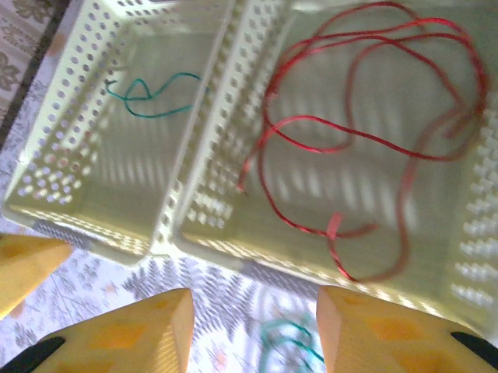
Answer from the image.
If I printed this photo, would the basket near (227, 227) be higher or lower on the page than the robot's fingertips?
Higher.

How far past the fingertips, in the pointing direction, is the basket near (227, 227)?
17.8 cm.

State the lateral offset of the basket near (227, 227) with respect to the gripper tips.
Left by 2.2 cm.

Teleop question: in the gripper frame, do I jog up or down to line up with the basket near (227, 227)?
Down.

